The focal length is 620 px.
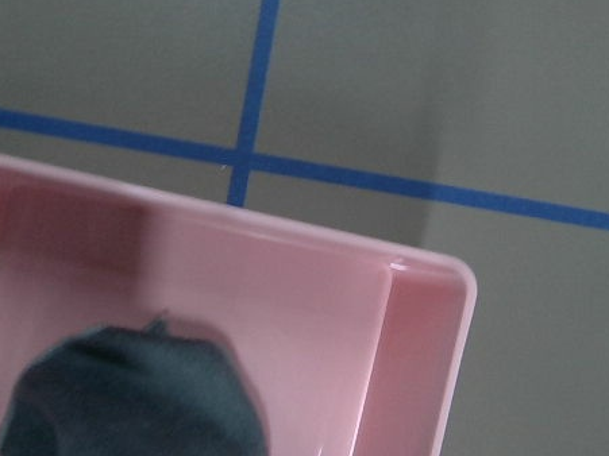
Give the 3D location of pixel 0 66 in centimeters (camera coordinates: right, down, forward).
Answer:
(-16.9, -9.0, 34.6)

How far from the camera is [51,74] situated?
13.70 inches

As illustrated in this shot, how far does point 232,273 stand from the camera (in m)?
0.356

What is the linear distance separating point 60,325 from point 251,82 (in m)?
0.175

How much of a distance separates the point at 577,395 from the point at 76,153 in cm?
32.8

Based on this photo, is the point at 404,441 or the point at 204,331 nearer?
the point at 404,441

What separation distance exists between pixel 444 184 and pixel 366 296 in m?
0.080

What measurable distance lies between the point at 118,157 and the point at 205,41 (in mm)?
82

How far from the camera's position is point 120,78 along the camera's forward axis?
0.351 metres

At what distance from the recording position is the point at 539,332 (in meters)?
0.376

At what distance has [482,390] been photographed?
374 millimetres

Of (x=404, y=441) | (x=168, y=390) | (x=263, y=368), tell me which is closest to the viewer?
(x=404, y=441)

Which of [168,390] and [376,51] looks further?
[376,51]

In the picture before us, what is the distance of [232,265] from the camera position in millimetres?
356

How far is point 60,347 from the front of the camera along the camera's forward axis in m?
0.343

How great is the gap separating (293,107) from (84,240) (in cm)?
14.0

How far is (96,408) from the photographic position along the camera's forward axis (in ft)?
1.059

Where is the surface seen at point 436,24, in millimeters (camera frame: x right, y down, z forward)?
(77, -118, 366)

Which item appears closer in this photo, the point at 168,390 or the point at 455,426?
the point at 168,390

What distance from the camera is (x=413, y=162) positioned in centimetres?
36.7

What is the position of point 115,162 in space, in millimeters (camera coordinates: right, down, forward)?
(-107, -37, 352)

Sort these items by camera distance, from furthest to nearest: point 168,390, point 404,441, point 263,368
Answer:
1. point 263,368
2. point 168,390
3. point 404,441

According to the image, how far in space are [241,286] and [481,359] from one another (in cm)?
15.0
